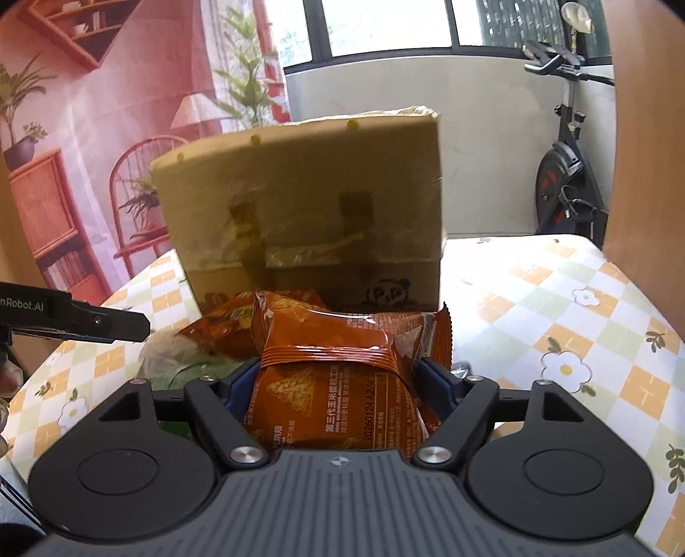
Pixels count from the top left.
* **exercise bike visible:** true
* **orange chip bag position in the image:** (x=338, y=385)
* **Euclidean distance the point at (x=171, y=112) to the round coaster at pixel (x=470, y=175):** round coaster not visible
